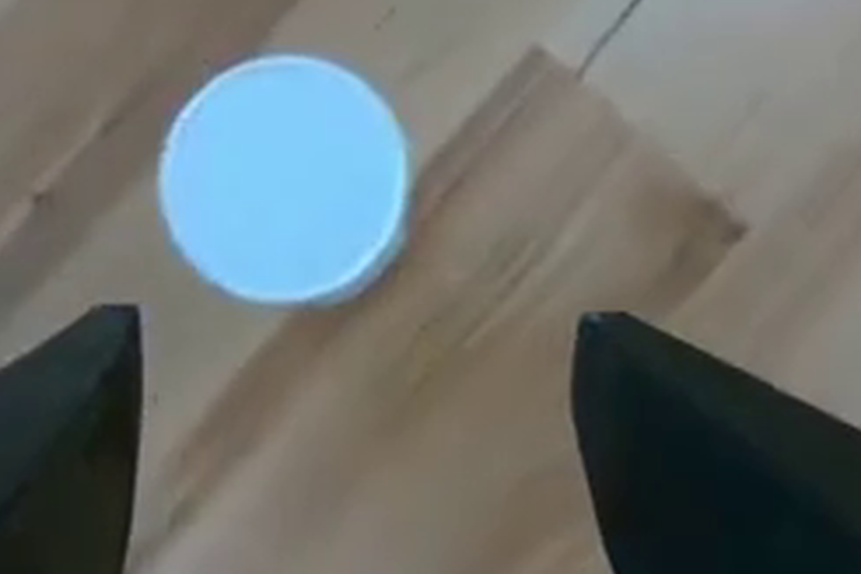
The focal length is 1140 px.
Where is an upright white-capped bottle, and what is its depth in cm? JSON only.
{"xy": [285, 176], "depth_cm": 12.2}
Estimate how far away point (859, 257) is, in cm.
18.0
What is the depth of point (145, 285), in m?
0.189
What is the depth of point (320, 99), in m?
0.122
